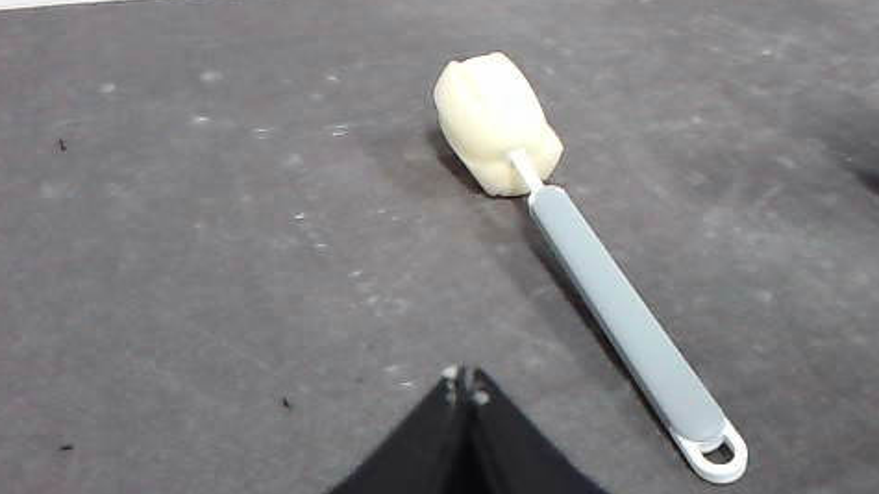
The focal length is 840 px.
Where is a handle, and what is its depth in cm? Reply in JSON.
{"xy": [700, 430], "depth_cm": 28.6}
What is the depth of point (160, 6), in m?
0.70
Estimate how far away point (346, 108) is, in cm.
53.8
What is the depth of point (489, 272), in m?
0.38
